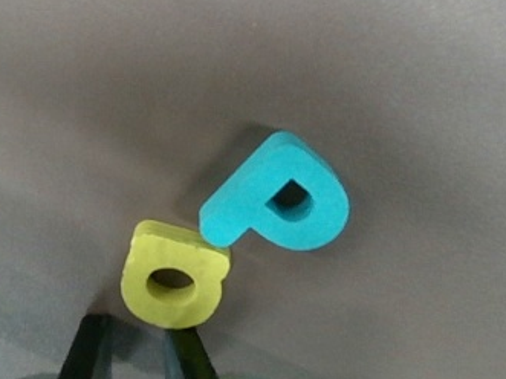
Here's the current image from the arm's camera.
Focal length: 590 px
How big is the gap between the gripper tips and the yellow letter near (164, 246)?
That's about 46 millimetres.
